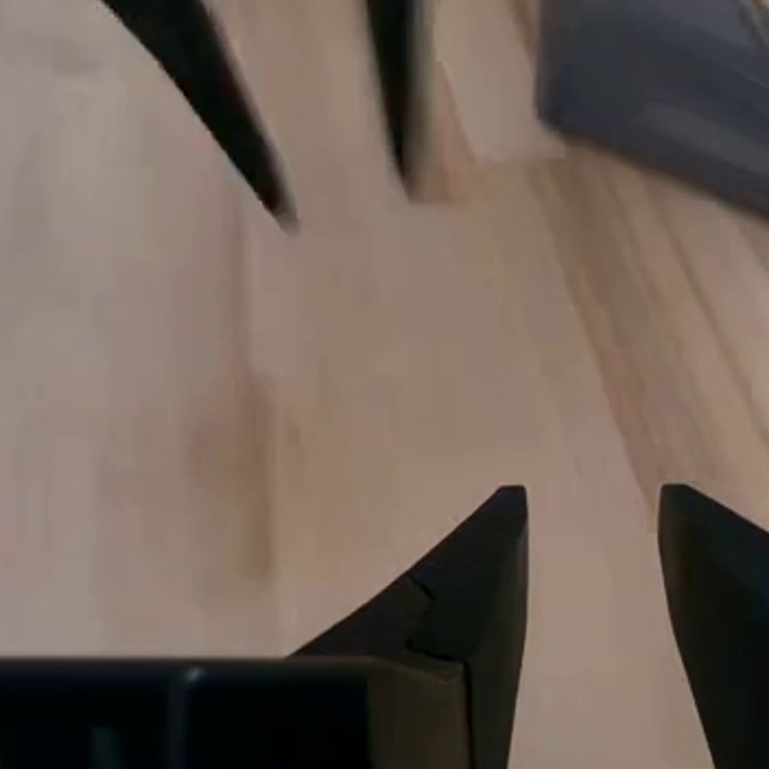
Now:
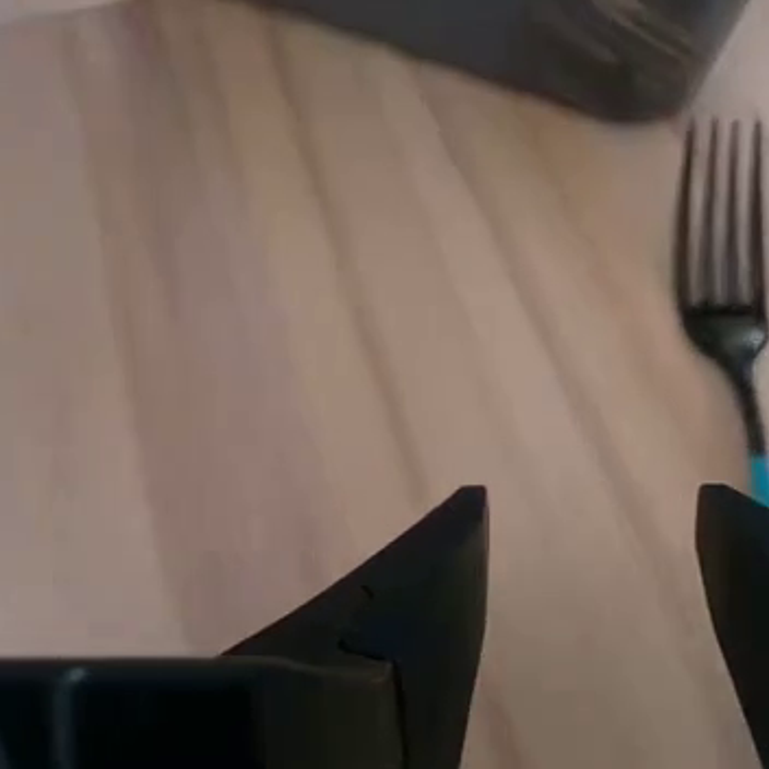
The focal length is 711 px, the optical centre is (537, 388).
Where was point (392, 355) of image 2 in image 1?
[749, 377]
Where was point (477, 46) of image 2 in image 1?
out of view
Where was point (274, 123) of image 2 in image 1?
[659, 239]
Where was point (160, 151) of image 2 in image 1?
[595, 246]
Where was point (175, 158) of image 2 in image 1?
[605, 251]
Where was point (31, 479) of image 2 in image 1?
[552, 416]
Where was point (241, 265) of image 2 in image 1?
[653, 315]
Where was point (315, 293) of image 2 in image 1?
[699, 337]
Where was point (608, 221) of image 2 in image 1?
out of view
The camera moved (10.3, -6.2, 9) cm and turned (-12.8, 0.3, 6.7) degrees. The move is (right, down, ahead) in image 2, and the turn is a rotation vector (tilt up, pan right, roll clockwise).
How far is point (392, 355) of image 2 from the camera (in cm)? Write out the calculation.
Match in image 1: (749, 377)
Lens distortion: small
Without the rotation = (749, 377) rotated by (12.8, -0.3, -6.7) degrees = (740, 190)
Parallax in x = 740 - 392 = 348 px
Pixels from centre = 740 - 537 = 203 px
Depth = (focal length · move right - pixels from centre · move ahead) / parallax = (711 · 10.3 - 203 · 9) / 348 = (7323.3 - 1827) / 348 = 5496.3 / 348 = 15.8 cm
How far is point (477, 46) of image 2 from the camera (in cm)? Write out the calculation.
Match in image 1: out of view, so can't triangulate
Depth by eye ≈ 17.5 cm
